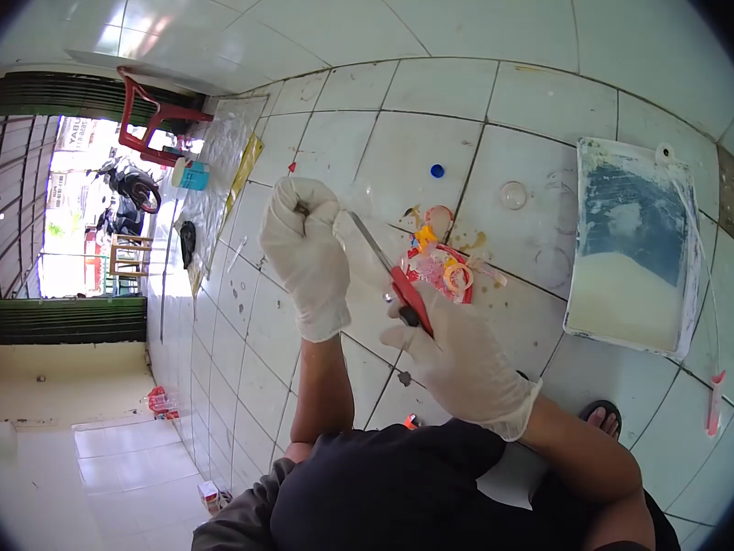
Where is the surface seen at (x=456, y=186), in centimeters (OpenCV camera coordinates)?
(19.5, -19.2, 56.8)

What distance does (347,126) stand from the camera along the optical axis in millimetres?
763

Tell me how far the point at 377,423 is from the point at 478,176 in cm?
65.0

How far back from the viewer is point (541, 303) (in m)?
0.462

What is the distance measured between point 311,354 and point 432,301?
0.421 feet

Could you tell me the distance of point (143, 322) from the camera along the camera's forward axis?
2.564 m

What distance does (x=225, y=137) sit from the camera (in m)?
1.302

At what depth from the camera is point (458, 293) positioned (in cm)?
54.0

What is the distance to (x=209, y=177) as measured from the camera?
1.366 m

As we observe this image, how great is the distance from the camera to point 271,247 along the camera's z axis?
8.46 inches

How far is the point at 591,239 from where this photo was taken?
384 millimetres

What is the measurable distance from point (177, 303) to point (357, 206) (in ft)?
5.543

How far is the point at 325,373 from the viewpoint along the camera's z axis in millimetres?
281

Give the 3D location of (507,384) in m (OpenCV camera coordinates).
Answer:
(0.105, 0.080, 0.181)

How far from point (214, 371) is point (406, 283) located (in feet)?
4.641

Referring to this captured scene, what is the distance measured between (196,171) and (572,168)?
1.670 m

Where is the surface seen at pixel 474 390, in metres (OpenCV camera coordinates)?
(0.078, 0.082, 0.180)

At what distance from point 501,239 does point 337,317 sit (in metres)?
0.409
